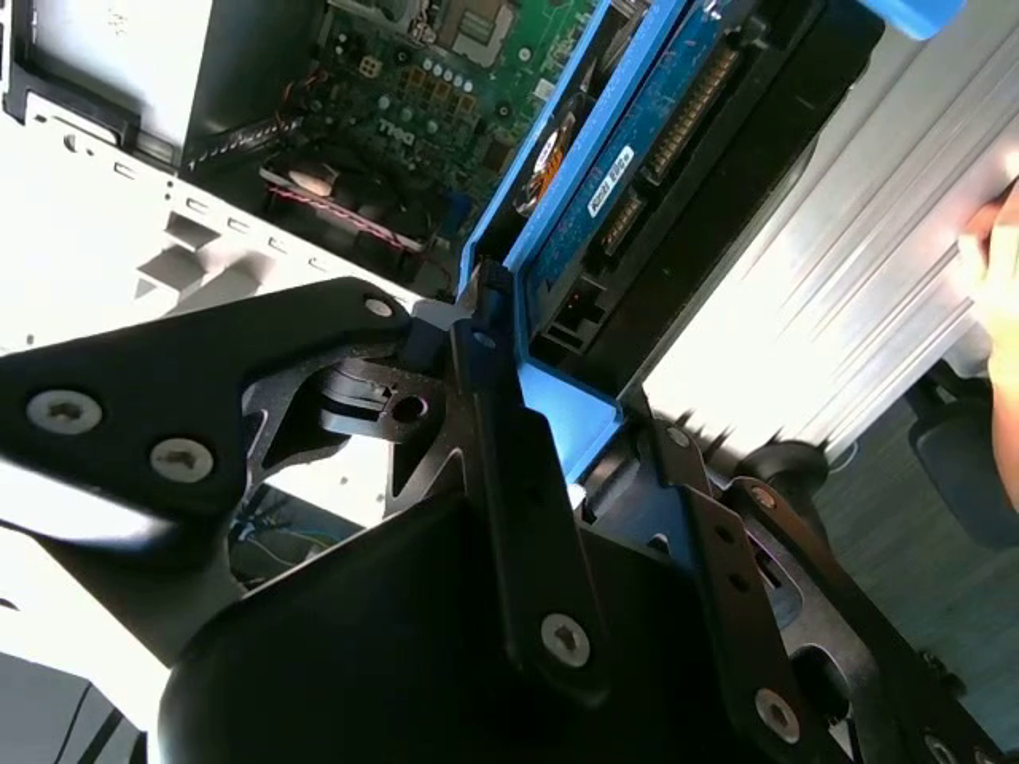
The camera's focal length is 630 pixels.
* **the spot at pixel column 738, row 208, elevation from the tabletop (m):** 0.348
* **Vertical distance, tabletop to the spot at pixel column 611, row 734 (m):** 0.433
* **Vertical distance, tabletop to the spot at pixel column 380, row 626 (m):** 0.430
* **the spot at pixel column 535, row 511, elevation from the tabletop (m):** 0.410
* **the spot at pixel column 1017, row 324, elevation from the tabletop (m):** 0.031
